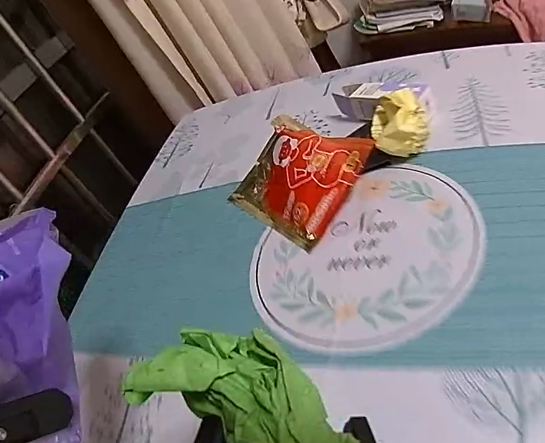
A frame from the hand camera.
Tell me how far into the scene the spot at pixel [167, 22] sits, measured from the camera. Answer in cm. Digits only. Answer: 73.7
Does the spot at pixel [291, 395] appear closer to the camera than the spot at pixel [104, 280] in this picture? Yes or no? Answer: yes
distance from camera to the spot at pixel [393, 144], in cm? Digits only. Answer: 37.4
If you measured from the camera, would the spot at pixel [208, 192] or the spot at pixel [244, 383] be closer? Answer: spot at pixel [244, 383]
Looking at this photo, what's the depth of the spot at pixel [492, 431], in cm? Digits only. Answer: 20.0
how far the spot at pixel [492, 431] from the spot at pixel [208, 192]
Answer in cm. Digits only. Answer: 39.4
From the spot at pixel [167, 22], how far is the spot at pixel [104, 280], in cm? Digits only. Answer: 51.5
